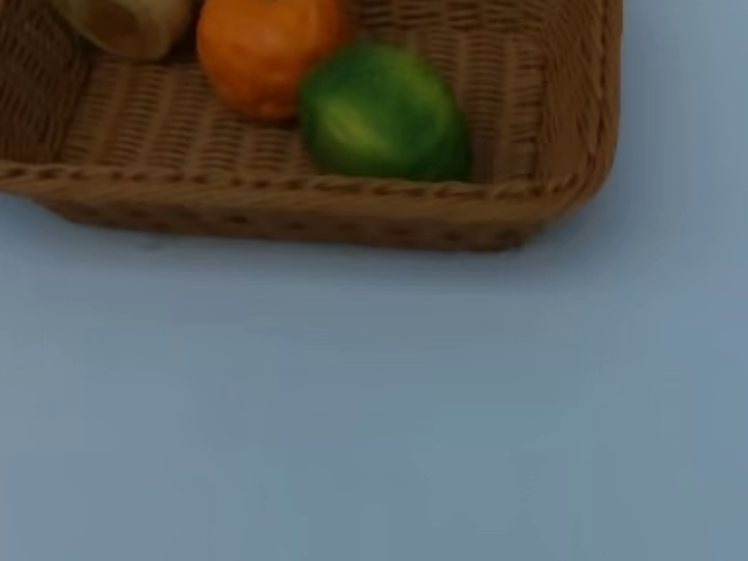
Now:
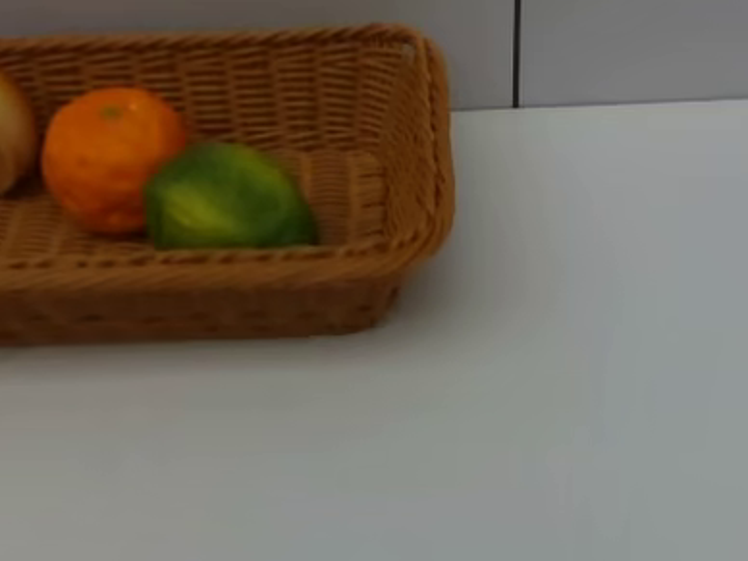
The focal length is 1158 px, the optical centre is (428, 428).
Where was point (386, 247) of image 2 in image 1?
[541, 191]
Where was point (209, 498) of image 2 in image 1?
[344, 423]
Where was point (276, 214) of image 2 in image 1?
[432, 137]
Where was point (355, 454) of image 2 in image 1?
[488, 390]
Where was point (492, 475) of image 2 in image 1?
[622, 429]
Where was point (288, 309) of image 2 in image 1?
[434, 232]
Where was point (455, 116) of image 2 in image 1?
out of view
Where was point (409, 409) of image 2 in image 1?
[546, 347]
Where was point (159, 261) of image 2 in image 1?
[312, 185]
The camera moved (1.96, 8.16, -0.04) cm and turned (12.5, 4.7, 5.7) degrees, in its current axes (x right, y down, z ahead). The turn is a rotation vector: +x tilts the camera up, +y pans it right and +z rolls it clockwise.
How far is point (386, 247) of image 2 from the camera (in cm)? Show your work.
In image 1: (541, 191)
Lens distortion: small
With the camera's turn undone = (541, 191) rotated by (-12.5, -4.7, -5.7) degrees = (433, 442)
Disparity in y = 442 - 247 = 195 px
Pixels from centre = 442 - 428 = 14 px
Depth = (focal length * move down - pixels from centre * move ahead) / disparity = (1158 * 8.16 - 14 * (-0.04)) / 195 = (9449.28 - (-0.56)) / 195 = 9449.84 / 195 = 48.5 cm
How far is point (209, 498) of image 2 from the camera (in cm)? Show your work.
In image 1: (344, 423)
Lens distortion: small
With the camera's turn undone = (344, 423) rotated by (-12.5, -4.7, -5.7) degrees = (257, 694)
Disparity in y = 694 - 498 = 196 px
Pixels from centre = 694 - 428 = 266 px
Depth = (focal length * move down - pixels from centre * move ahead) / disparity = (1158 * 8.16 - 266 * (-0.04)) / 196 = (9449.28 - (-10.64)) / 196 = 9459.92 / 196 = 48.3 cm
